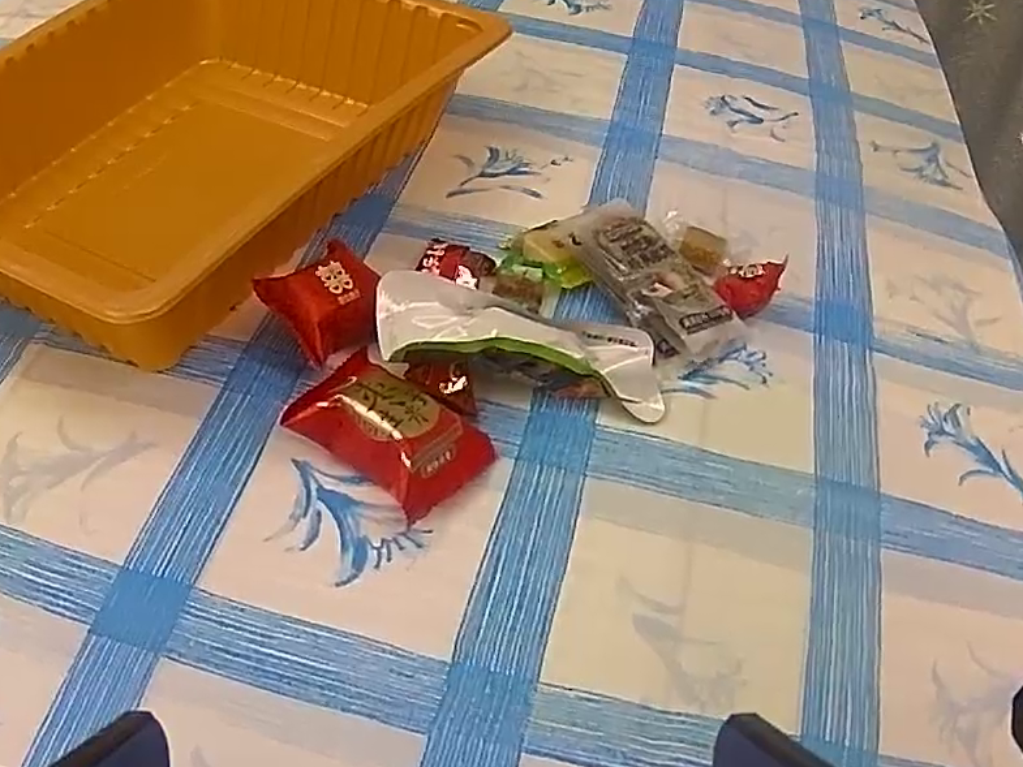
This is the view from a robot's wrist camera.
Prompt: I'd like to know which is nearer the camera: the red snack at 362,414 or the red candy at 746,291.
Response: The red snack sits closer.

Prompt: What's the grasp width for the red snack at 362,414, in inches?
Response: The red snack at 362,414: about 1.4 in.

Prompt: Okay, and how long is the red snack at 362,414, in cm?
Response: Estimated 6.2 cm.

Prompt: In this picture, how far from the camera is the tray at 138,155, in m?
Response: About 0.470 m.

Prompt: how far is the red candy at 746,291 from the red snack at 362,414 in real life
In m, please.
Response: Close to 0.184 m.

